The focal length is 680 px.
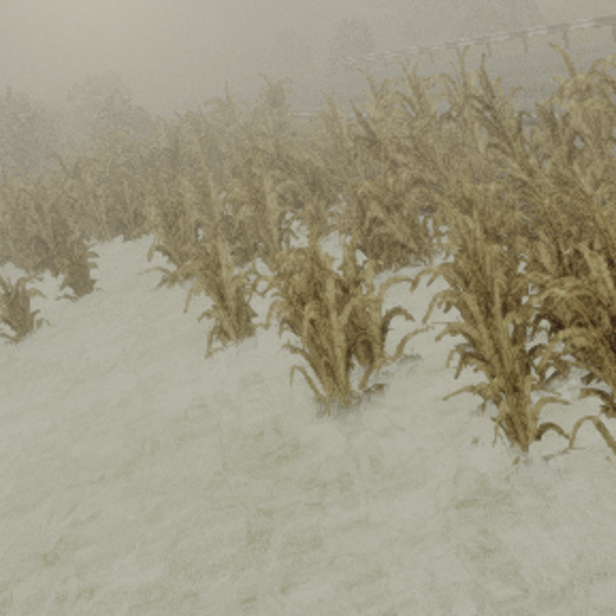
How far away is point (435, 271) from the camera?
17.7 feet

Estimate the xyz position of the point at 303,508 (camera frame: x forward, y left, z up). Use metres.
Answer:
(5.69, 0.01, -1.47)

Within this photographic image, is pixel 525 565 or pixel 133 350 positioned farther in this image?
pixel 133 350

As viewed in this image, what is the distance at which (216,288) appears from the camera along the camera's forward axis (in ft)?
23.9

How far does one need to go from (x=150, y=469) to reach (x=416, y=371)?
2659 millimetres

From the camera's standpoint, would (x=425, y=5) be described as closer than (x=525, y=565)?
No

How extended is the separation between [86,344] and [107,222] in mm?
3942

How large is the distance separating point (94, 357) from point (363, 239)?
169 inches

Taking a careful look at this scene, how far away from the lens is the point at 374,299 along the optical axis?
5472 mm

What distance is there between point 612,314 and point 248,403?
4.34 meters

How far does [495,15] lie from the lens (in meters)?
29.9

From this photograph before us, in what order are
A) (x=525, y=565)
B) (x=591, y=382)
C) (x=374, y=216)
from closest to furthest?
(x=525, y=565) → (x=591, y=382) → (x=374, y=216)

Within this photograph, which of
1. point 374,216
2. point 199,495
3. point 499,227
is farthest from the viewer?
point 374,216

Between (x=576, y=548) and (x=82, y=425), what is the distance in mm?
5493

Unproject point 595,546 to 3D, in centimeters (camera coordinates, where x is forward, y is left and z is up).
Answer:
(448, -179, -142)

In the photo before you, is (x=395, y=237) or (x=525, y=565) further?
(x=395, y=237)

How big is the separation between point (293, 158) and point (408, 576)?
7.11 m

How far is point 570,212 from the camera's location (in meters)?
5.65

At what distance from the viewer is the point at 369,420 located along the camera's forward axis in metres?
6.47

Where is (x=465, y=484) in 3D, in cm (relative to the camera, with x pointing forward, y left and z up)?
(533, -119, -125)

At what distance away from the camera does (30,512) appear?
6.84 metres

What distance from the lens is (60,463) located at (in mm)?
7490

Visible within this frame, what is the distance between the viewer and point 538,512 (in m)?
4.86
